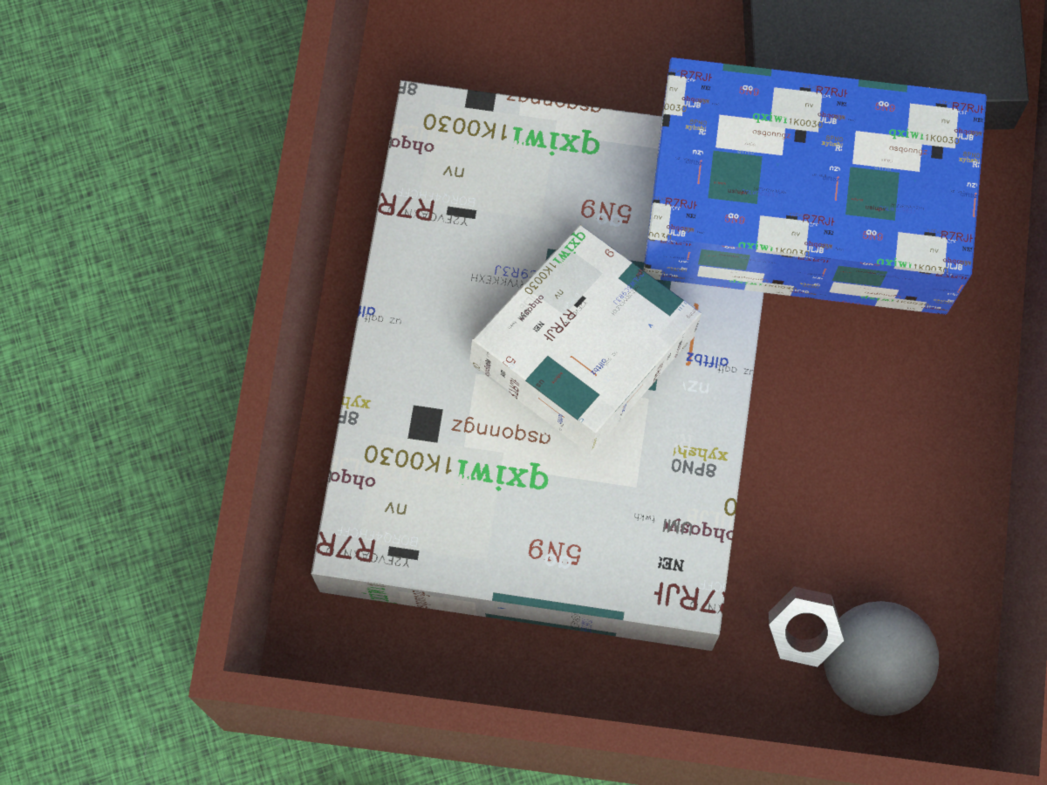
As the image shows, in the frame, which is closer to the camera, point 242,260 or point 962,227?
point 962,227

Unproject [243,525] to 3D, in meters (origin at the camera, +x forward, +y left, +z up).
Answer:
(1.030, 0.130, -0.062)

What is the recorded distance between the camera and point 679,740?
1002 mm

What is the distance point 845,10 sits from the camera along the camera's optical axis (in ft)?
3.89

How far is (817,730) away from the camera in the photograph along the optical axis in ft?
3.67

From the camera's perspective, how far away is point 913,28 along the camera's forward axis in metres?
1.18

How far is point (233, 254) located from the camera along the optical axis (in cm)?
119.4

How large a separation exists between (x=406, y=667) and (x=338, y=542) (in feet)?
0.26

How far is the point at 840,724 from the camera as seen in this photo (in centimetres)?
112.0

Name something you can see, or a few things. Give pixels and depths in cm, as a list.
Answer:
- box (585, 338): 108.6 cm

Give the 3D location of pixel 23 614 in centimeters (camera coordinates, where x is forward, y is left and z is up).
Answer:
(114.1, 25.8, -11.4)

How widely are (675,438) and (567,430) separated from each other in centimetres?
6.0

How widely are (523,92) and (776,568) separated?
29.6 cm

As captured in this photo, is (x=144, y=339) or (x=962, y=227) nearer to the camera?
(x=962, y=227)

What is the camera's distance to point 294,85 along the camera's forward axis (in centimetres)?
109.2

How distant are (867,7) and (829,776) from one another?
1.398 feet

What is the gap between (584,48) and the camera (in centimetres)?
122.4
